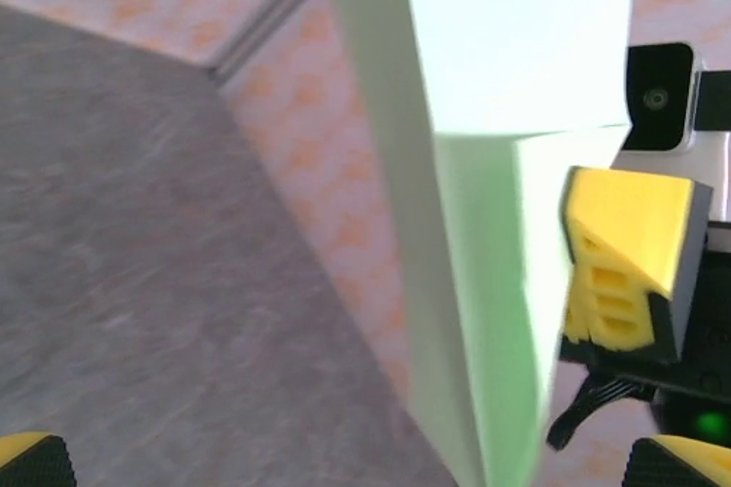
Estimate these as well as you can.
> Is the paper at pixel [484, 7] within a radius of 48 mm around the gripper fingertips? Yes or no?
no
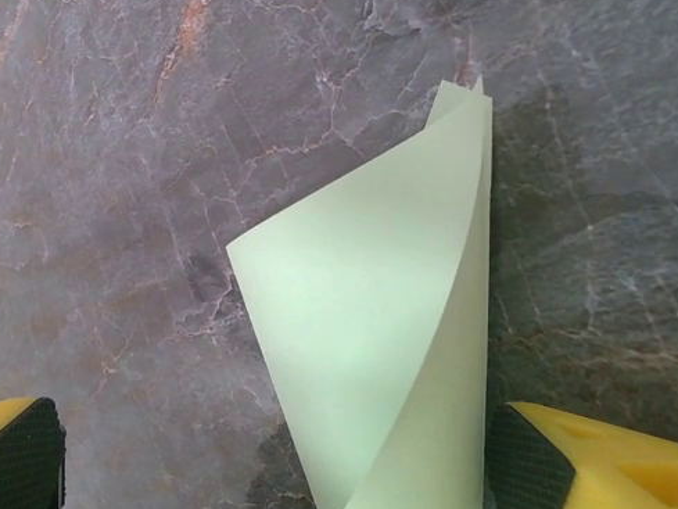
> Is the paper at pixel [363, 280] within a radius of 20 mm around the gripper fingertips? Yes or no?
no
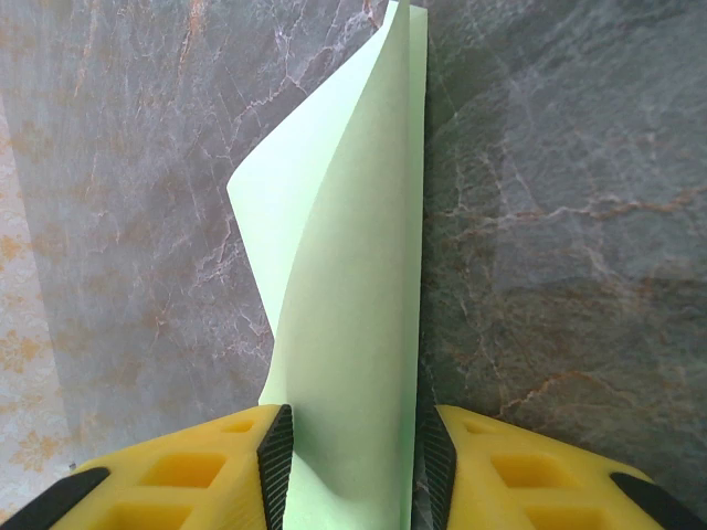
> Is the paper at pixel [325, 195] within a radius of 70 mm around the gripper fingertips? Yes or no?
yes
